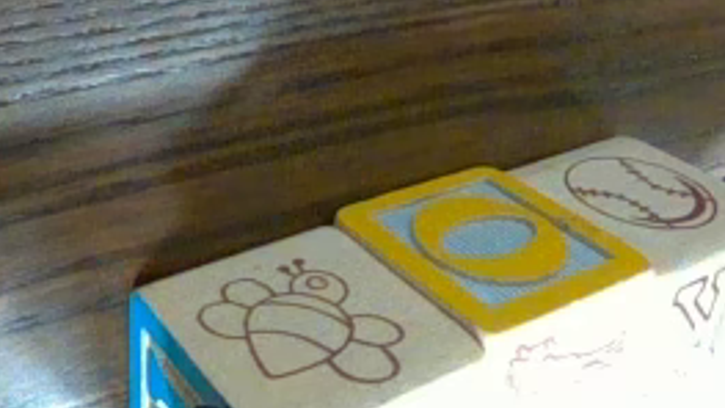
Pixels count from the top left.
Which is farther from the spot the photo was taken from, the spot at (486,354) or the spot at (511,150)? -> spot at (511,150)
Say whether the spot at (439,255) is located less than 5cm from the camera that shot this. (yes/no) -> no
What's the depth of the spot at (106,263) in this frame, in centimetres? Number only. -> 10.5
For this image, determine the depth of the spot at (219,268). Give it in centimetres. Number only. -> 11.4
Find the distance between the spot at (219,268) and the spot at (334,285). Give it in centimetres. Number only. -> 1.5
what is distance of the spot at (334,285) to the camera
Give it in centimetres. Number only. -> 11.4
